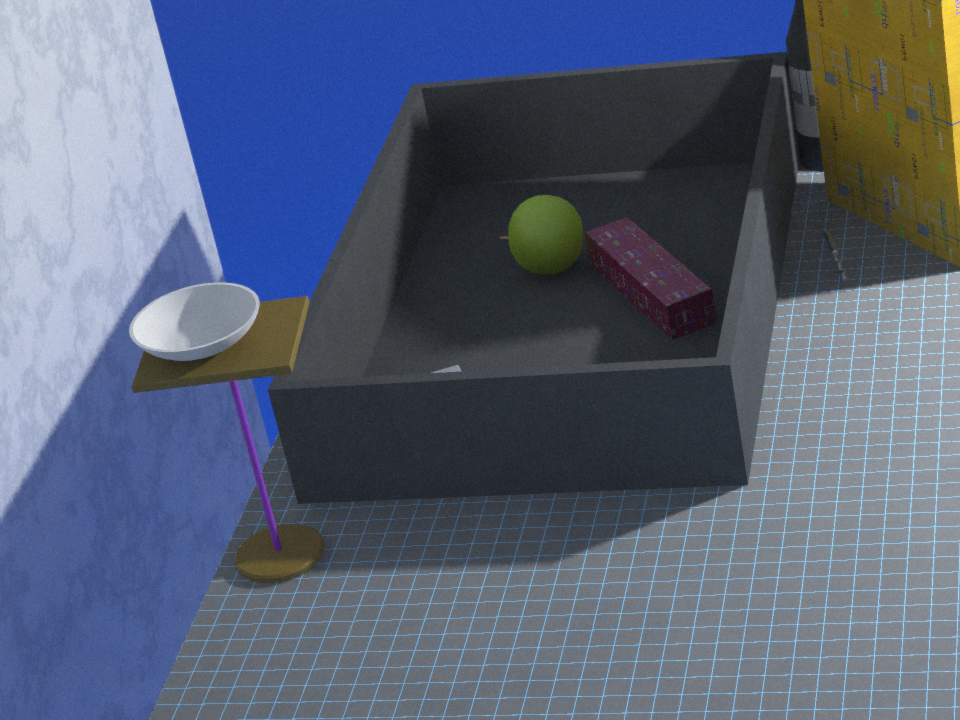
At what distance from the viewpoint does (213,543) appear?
279.4 centimetres

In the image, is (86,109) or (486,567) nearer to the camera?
(486,567)

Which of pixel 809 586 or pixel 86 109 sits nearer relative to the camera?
pixel 809 586

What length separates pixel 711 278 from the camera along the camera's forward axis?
233.4 centimetres

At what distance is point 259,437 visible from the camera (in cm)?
296.5

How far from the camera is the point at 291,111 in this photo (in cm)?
495.7

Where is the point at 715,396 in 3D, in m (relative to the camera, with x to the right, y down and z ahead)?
(0.194, 0.030, 1.990)

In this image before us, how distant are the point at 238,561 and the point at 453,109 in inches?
27.15

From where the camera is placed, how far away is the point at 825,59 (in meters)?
2.329

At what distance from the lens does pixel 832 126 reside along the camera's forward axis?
2.367 meters

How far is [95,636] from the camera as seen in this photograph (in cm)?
245.8

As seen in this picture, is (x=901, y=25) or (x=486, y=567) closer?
(x=486, y=567)

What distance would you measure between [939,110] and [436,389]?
1.787ft

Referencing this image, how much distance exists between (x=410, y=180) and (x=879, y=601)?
82.3 cm

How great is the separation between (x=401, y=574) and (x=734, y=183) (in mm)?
687

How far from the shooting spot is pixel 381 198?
7.835 feet

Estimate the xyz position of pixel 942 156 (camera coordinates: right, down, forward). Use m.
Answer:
(0.426, -0.188, 2.223)
